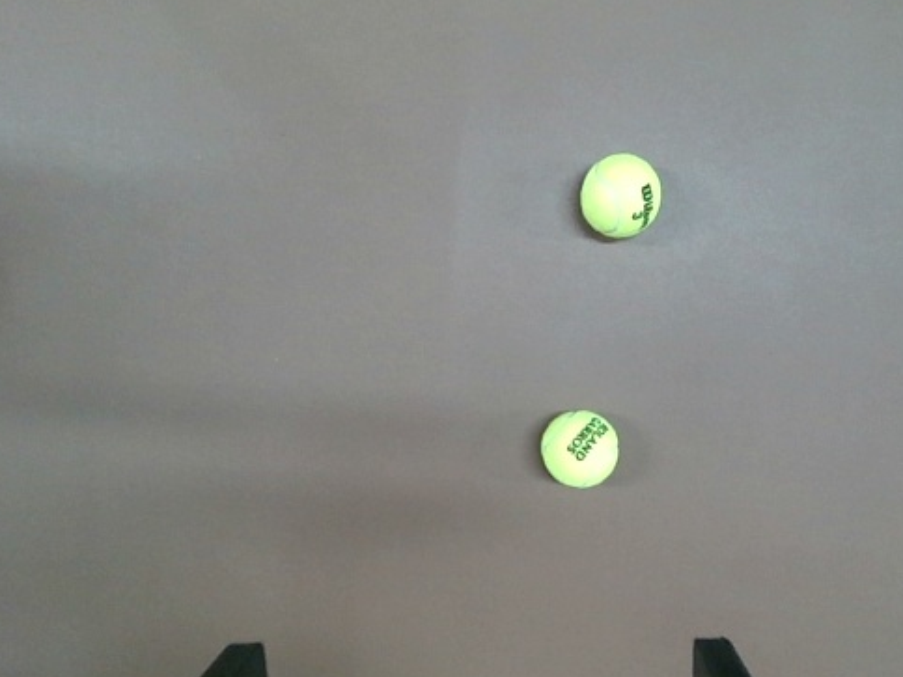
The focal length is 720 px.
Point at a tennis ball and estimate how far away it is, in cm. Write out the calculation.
Pixel: (622, 187)
Edge pixels: (621, 153), (621, 237)
Span in the image = 237 - 153 = 84 px
Actual span ≈ 6.8 cm
Distance = focal length * actual span / span in the image = 720 * 6.8 / 84 = 58.3 cm
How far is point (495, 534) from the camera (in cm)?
69.0
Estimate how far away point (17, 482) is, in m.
0.687
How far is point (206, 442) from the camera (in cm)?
68.0
